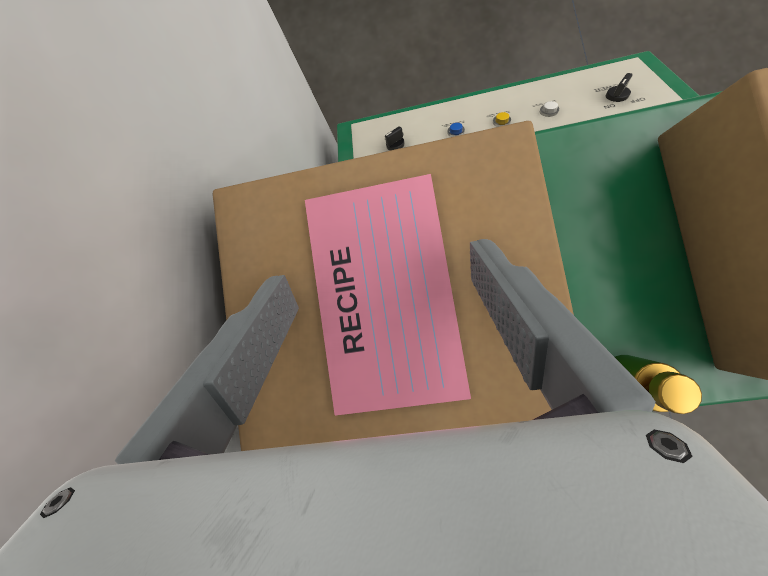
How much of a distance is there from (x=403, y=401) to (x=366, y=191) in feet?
0.40

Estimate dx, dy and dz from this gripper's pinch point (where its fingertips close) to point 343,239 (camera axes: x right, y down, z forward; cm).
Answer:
(-2.1, -2.2, 1.7)

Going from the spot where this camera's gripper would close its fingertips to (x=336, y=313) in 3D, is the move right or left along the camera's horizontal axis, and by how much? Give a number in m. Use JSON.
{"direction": "left", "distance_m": 0.024}

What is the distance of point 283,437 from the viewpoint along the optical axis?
0.16m

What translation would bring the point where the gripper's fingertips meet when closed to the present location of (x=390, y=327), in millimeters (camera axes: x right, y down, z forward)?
(7, 29, 11)

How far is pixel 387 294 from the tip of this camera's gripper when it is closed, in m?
0.02

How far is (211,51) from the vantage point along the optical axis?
0.24 meters

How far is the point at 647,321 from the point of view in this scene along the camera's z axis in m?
0.20

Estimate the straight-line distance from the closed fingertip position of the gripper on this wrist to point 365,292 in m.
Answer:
0.02

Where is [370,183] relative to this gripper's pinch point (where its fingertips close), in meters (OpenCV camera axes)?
(-0.005, -0.056, 0.020)

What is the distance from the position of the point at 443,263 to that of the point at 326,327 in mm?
76

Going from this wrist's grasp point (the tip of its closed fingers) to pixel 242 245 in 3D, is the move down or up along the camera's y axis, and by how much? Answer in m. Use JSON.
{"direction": "up", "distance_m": 0.020}

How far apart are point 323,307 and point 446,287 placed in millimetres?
71

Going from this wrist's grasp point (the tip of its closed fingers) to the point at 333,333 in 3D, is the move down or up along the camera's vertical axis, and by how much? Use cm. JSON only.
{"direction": "down", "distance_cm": 3.3}

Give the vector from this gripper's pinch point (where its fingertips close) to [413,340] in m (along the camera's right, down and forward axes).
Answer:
(0.019, 0.036, 0.009)

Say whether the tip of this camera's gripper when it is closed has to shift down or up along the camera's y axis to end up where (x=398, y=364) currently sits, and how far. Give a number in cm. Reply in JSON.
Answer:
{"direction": "down", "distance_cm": 4.9}

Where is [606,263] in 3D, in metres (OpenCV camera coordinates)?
(0.163, -0.018, 0.204)

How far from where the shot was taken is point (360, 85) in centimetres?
141.2

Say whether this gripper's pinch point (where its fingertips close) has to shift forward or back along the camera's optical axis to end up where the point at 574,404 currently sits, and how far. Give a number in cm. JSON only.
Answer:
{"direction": "back", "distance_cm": 8.7}

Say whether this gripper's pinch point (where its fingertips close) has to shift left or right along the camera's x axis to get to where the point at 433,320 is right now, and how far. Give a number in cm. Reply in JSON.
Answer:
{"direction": "right", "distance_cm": 3.0}
